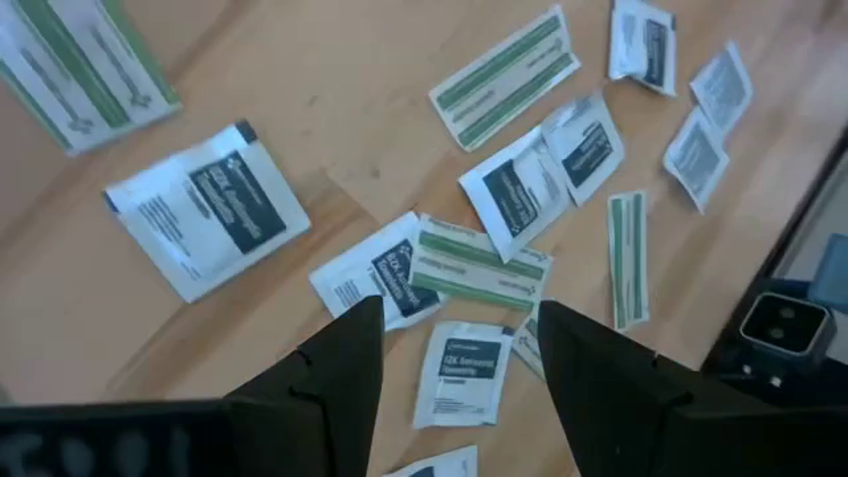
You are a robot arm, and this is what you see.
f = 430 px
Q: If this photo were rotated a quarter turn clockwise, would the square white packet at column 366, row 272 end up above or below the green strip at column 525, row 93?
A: above
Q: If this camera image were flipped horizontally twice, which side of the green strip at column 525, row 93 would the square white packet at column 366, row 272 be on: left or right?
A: left
